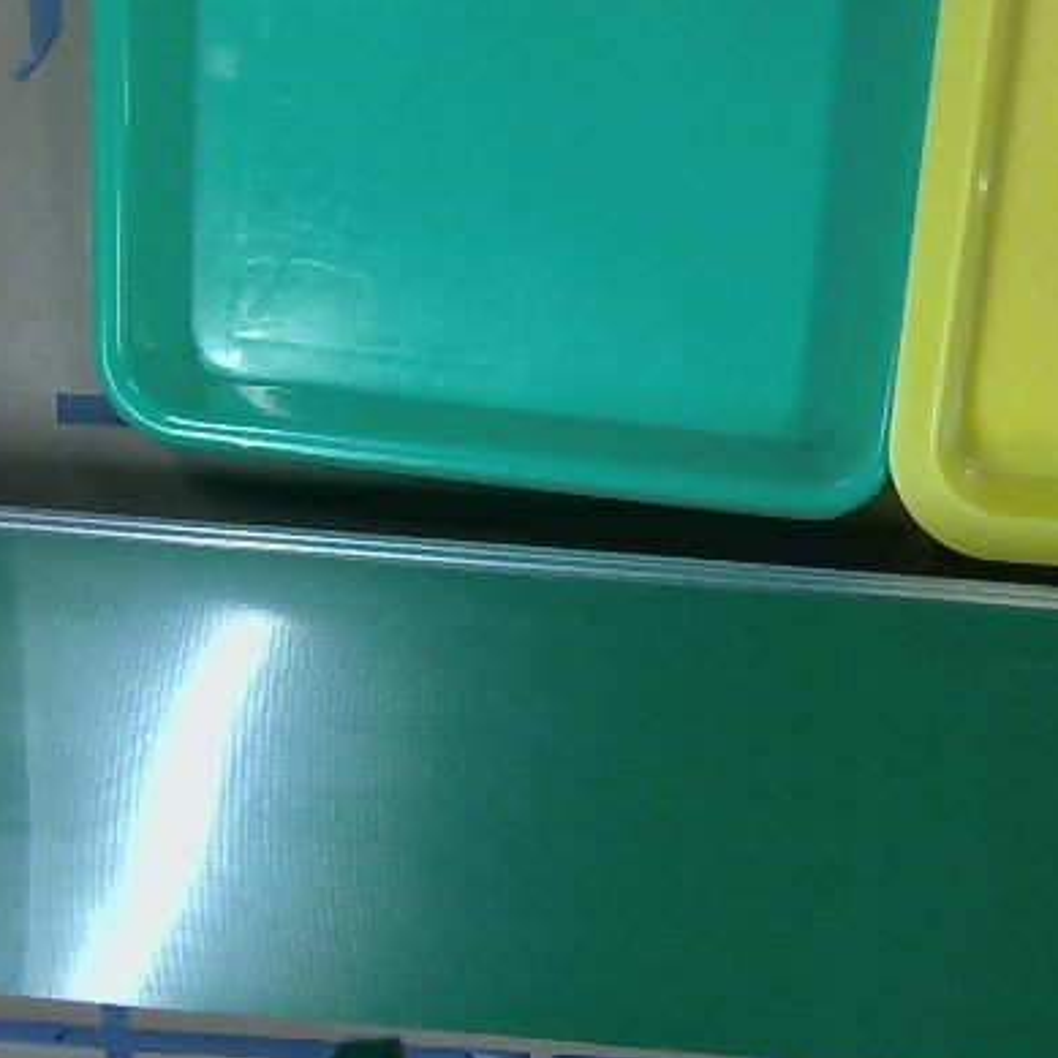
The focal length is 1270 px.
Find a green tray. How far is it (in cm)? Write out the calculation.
Location: (553, 221)
Endpoints: (96, 233), (907, 233)
Span in the image = 907 - 96 = 811 px
Real span ≈ 24.4 cm
Depth = focal length × real span / span in the image = 1270 × 24.4 / 811 = 38.2 cm
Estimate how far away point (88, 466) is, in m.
0.423
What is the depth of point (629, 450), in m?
0.401
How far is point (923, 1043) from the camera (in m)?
0.384
